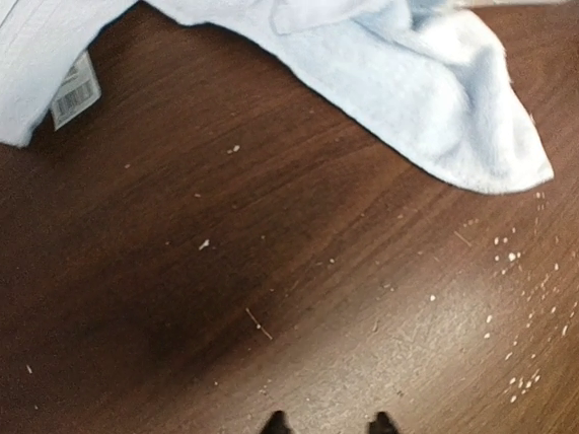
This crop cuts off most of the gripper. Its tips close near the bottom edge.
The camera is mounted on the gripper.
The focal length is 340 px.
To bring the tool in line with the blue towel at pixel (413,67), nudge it right.
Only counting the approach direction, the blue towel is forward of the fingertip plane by 12.5 cm.
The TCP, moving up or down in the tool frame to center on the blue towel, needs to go 11.0 cm up.
